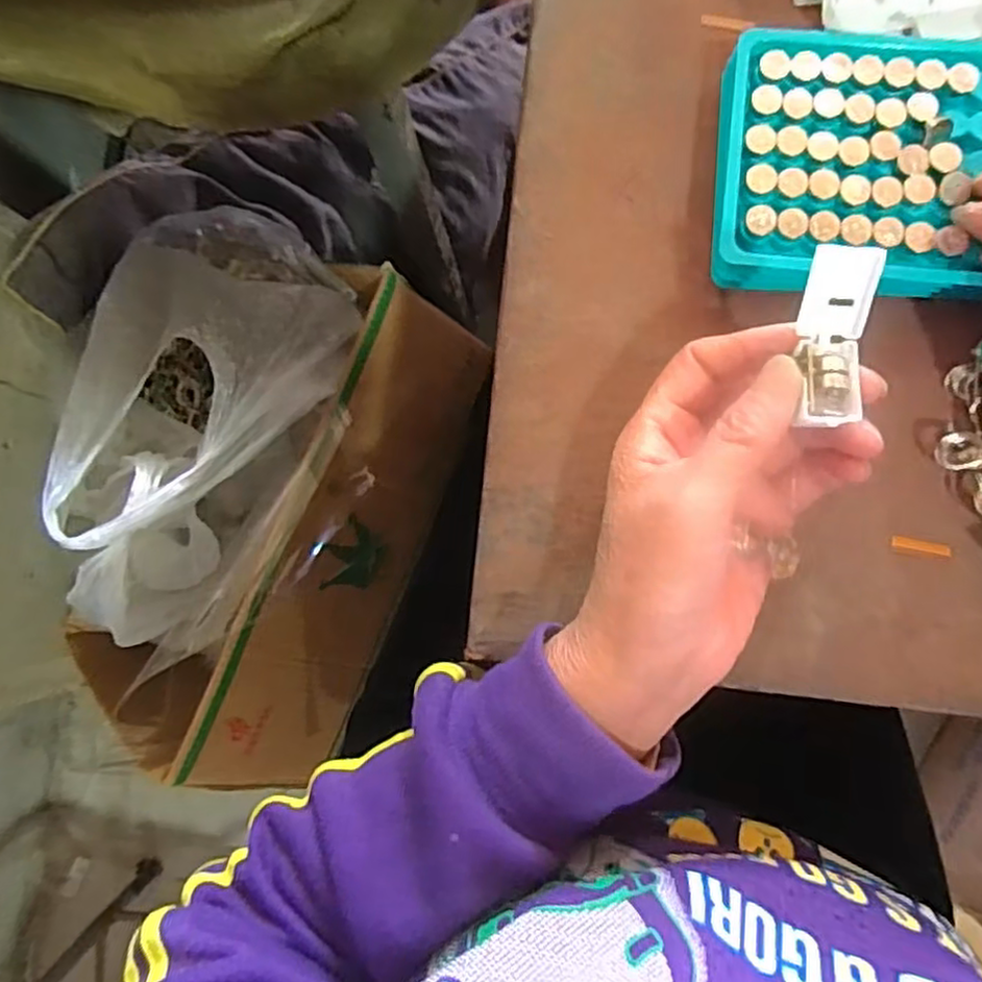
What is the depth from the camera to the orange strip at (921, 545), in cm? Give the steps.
Opposite edges: (890, 542), (951, 552)
Physical size across the view ≈ 2.4 cm
Size in pixels = √((951 − 890)² + (552 − 542)²) = 62 px
Focal length ≈ 700 px
Distance from the camera = focal length × physical size / size in pixels = 700 × 2.4 / 62 = 27.1 cm
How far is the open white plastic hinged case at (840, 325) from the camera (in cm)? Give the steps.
Opposite edges: (847, 245), (820, 427)
Physical size across the view ≈ 5.6 cm
Size in pixels = √((847 − 820)² + (427 − 245)²) = 184 px
Distance from the camera = focal length × physical size / size in pixels = 700 × 5.6 / 184 = 21.3 cm
